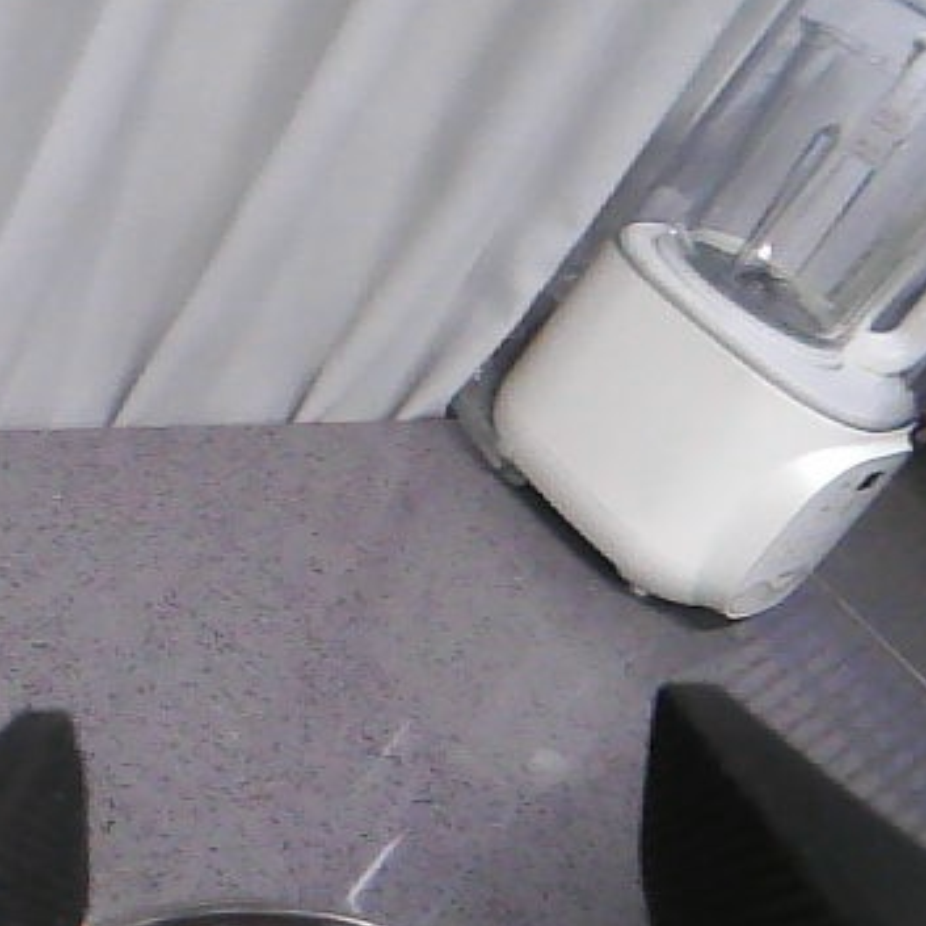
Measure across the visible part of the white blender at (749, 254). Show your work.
Physical span ≈ 20.6 cm
Endpoints: (656, 184), (917, 382)
Span in pixels = √((917 − 656)² + (382 − 184)²) = 328 px
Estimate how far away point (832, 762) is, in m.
0.748
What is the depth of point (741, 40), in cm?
74.6
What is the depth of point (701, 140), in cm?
76.2
